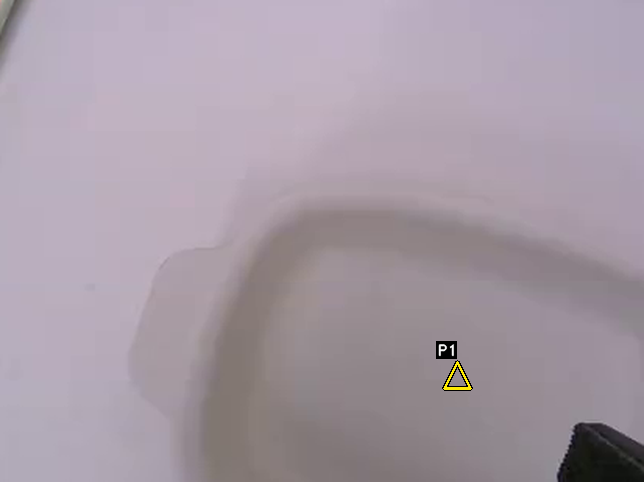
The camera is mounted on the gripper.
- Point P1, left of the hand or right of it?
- right
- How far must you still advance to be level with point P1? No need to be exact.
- 13cm
